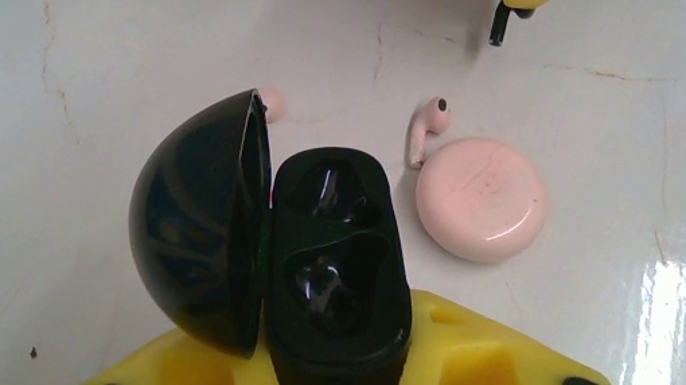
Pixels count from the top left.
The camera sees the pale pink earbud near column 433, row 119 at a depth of 0.226m.
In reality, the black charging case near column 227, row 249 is 0.046m wide.
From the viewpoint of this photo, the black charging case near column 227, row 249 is 0.067m away.
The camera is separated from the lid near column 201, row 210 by 0.070m.
